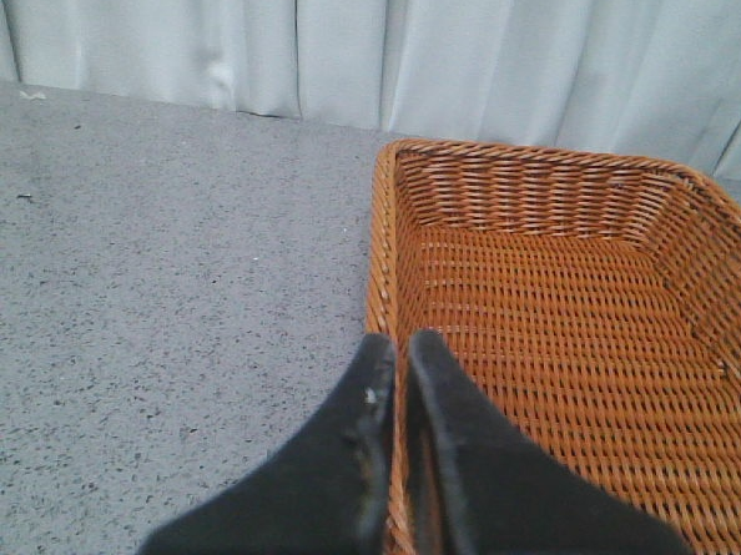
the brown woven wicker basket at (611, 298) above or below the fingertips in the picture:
above
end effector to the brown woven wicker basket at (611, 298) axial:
0.262 metres
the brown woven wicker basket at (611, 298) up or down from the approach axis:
down
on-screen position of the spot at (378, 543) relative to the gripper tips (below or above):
below
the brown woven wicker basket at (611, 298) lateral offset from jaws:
right by 0.142 metres
